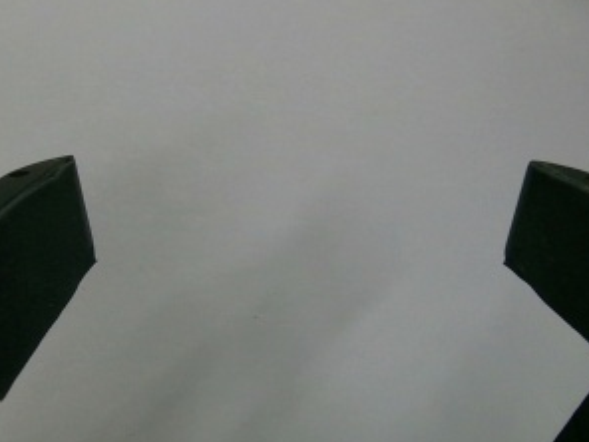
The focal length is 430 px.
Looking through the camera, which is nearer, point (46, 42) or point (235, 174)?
point (235, 174)

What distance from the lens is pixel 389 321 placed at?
0.171m

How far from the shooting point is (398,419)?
155 mm

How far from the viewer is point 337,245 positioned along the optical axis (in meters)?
0.184

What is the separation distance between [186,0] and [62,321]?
0.190m

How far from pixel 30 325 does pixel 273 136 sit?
0.500 ft

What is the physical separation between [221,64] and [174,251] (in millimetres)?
109

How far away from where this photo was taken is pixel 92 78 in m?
0.209

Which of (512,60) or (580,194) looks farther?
(512,60)

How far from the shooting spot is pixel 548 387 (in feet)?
0.552

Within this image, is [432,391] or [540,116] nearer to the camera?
[432,391]

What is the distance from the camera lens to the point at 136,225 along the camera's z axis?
0.577 feet

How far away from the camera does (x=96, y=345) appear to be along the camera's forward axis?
152 mm

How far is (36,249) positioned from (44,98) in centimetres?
16.1

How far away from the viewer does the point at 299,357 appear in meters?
0.160

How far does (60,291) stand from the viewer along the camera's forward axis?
7.9cm

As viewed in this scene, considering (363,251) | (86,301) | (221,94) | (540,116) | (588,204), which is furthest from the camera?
(540,116)

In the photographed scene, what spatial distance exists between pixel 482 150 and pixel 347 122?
0.070 metres

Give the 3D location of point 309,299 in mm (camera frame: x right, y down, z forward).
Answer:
(6, 31, 171)

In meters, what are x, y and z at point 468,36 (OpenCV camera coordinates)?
(0.104, -0.111, 0.262)

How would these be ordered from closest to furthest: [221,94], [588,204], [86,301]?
[588,204], [86,301], [221,94]

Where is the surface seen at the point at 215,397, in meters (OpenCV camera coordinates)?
(-0.027, 0.061, 0.150)
